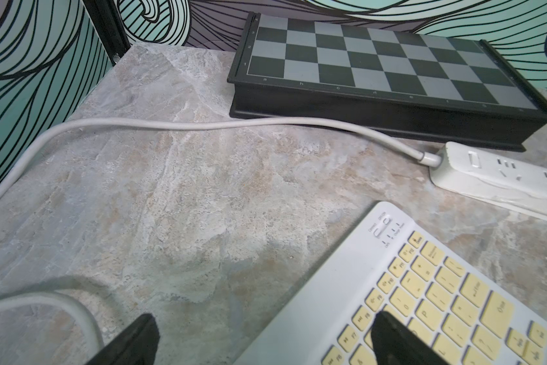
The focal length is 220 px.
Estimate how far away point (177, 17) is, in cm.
35.6
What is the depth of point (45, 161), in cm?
21.6
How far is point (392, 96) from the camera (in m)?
0.236
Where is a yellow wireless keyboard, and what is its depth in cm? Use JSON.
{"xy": [389, 270], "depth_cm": 17.4}
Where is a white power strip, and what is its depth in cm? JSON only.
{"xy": [517, 183], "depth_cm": 20.1}
